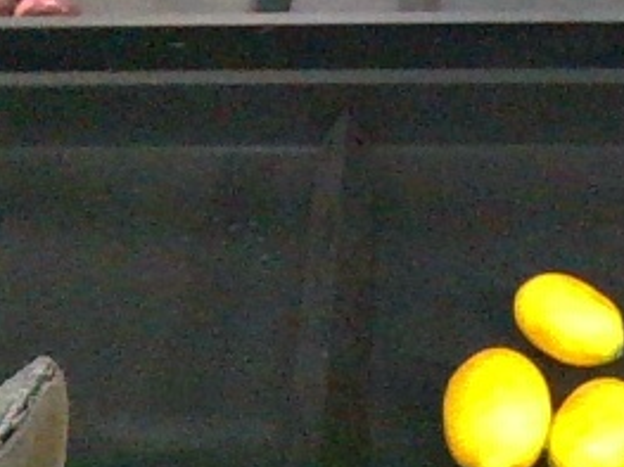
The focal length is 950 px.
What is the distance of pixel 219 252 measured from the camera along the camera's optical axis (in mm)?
792

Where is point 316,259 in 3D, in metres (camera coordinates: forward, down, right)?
(0.722, 0.019, 0.004)

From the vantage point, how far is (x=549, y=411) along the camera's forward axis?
61.5 cm

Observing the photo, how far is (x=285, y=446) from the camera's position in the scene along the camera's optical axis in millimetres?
592

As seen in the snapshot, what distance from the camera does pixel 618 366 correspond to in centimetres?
66.7

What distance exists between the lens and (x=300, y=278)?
2.460 feet

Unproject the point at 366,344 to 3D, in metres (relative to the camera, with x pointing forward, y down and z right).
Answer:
(0.696, 0.081, 0.041)

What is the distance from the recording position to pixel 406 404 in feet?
2.14

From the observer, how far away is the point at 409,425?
637mm

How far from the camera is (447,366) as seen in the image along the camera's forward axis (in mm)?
678

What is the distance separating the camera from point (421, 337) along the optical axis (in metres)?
0.70
